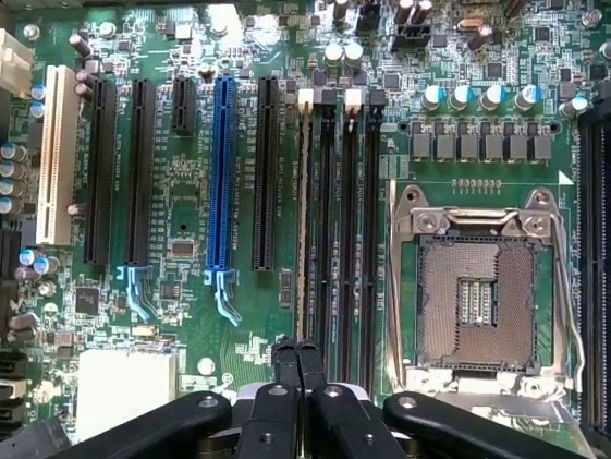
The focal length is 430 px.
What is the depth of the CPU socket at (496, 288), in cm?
18.2
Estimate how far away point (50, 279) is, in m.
0.214
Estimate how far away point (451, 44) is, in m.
0.198
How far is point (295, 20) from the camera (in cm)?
20.7
